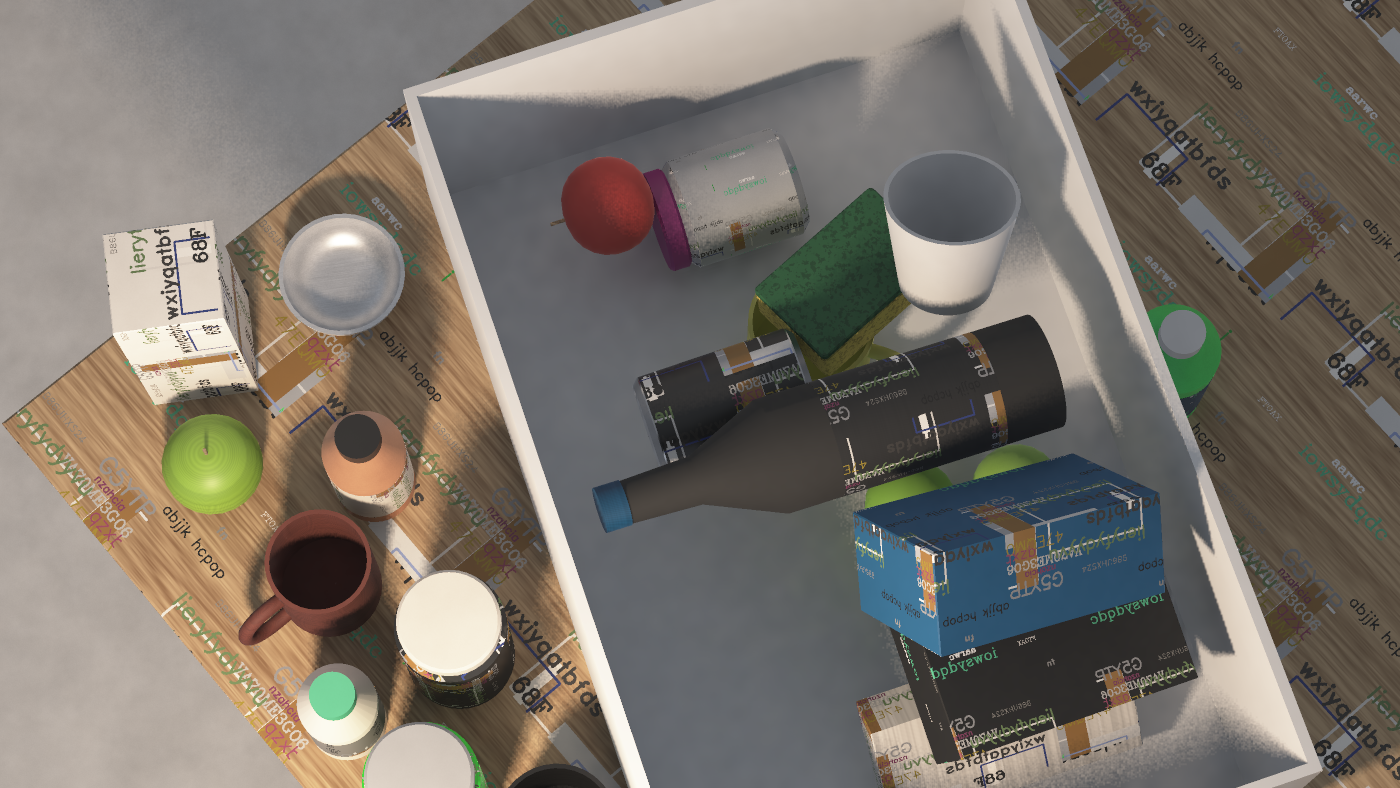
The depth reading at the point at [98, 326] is 3.3 m.
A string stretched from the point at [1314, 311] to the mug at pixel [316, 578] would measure 0.7 m.
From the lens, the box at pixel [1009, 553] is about 2.2 m away.
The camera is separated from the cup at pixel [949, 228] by 2.4 m.
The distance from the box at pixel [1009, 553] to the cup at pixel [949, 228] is 0.3 m.
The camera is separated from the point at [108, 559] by 3.3 m.
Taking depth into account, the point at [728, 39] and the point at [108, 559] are 1.1 m apart.
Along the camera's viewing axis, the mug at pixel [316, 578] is 2.4 m out.
